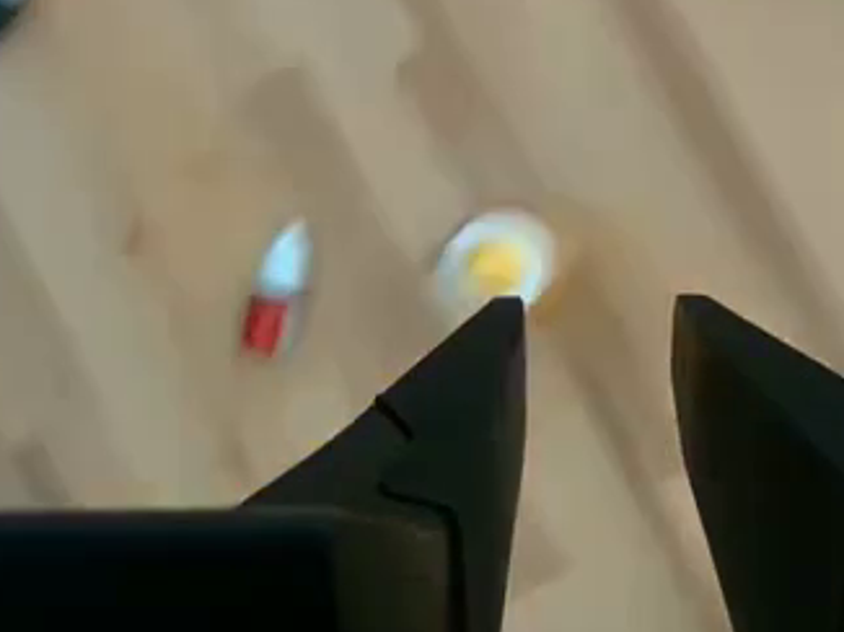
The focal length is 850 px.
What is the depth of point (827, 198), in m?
0.304
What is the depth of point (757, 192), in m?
0.307
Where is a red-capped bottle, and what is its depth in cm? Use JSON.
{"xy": [273, 286], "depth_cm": 30.6}
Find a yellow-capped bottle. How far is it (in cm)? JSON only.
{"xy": [493, 262], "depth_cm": 31.0}
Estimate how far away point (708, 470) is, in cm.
9.2
